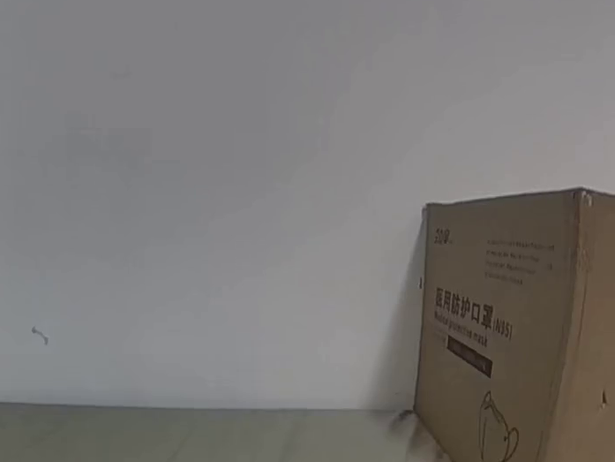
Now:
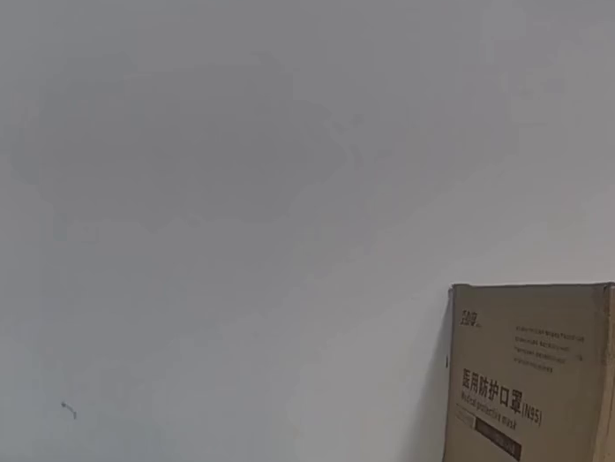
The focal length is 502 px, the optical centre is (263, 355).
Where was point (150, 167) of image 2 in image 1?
[116, 88]
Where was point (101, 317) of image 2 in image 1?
[69, 240]
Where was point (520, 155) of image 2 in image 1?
[497, 76]
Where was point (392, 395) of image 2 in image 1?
[364, 315]
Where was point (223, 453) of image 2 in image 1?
[194, 375]
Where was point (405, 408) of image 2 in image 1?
[378, 328]
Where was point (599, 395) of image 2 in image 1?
[569, 305]
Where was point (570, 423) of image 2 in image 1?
[540, 336]
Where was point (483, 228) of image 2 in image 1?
[459, 148]
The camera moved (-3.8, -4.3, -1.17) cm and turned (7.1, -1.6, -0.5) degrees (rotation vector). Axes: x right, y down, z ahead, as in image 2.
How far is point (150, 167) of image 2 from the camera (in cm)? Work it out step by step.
In image 1: (116, 88)
Lens distortion: too large to triangulate
Depth ≈ 111.6 cm
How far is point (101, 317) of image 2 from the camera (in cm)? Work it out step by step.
In image 1: (69, 240)
Lens distortion: too large to triangulate
Depth ≈ 115.9 cm
